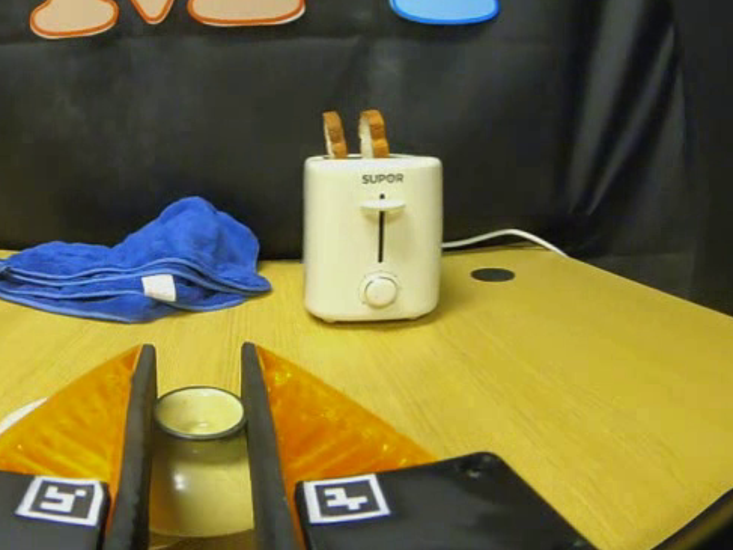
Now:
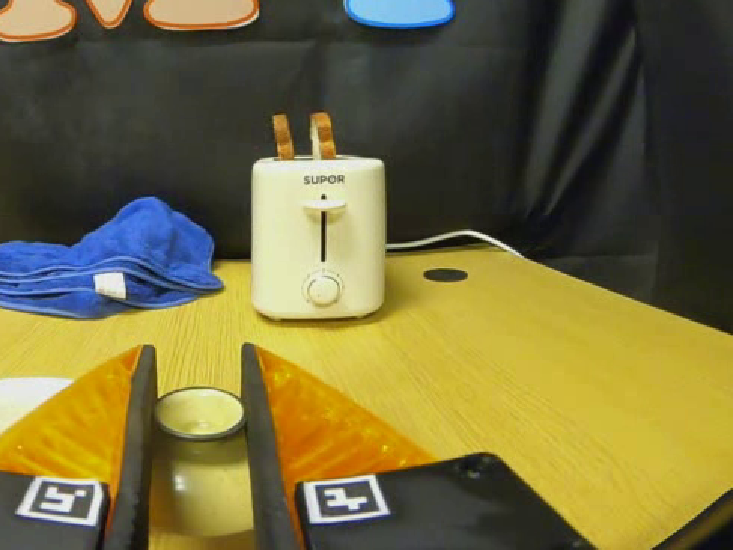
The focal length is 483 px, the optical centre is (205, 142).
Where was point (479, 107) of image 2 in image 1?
[524, 105]
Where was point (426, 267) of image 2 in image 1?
[473, 267]
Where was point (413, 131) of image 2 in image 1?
[459, 129]
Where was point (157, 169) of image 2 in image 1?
[203, 168]
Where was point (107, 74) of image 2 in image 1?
[150, 71]
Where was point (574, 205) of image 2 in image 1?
[616, 203]
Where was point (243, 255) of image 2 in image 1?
[290, 255]
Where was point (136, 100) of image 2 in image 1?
[181, 97]
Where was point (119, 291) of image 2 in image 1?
[168, 294]
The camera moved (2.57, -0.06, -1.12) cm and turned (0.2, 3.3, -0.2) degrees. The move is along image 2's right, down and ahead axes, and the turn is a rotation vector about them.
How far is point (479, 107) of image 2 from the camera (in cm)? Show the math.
Match in image 1: (524, 105)
Lens distortion: too large to triangulate
Depth: about 62.5 cm
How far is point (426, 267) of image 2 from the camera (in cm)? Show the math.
Match in image 1: (473, 267)
Lens distortion: too large to triangulate
Depth: about 60.2 cm
